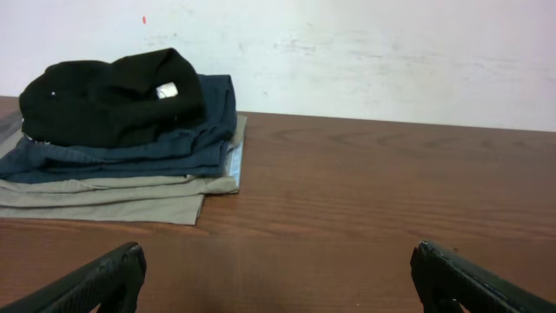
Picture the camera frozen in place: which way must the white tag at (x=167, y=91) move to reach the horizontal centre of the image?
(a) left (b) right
(b) right
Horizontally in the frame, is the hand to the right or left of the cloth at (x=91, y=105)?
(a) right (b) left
(a) right
